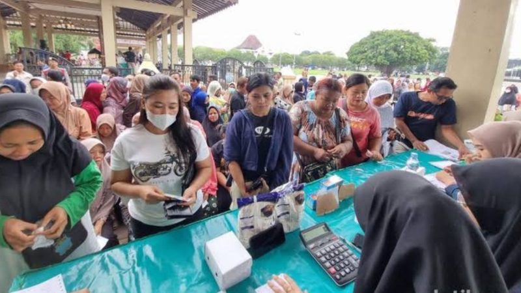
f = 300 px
[request] Tell me if the woman wearing face mask located at column 159, row 160 is wider than 1 m. Reply YES or NO.
[reply] NO.
[request] Camera-to-clear plastic bag located at column 290, row 206 range? Use m.
[reply] 1.27
[request] Quick one: depth of the woman wearing face mask located at column 159, row 160? Use m.
[reply] 1.41
